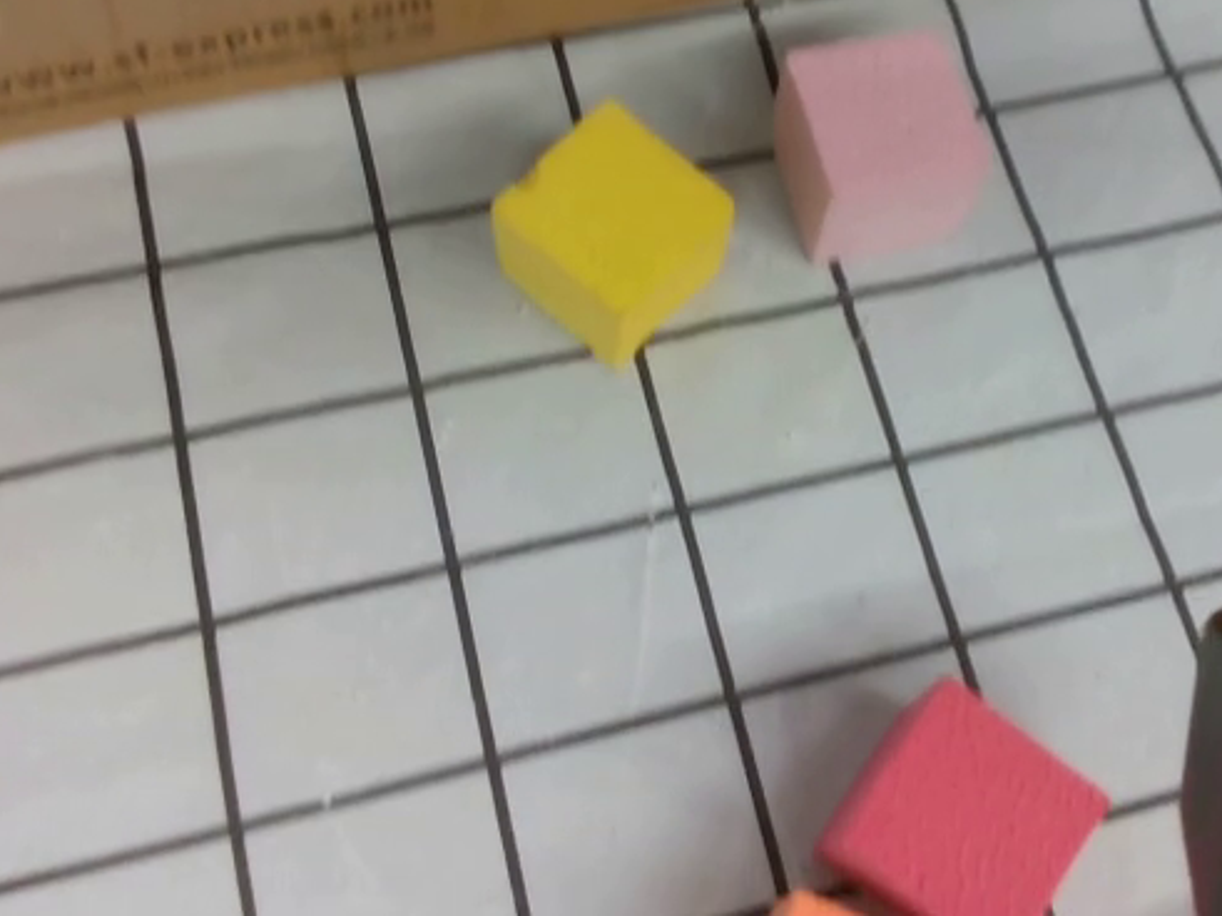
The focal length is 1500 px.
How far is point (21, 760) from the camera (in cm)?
28.5
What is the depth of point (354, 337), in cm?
32.4
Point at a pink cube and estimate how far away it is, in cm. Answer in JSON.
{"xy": [887, 158], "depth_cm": 31.3}
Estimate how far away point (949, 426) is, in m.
0.328
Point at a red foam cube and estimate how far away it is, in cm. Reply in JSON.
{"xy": [964, 822], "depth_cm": 26.8}
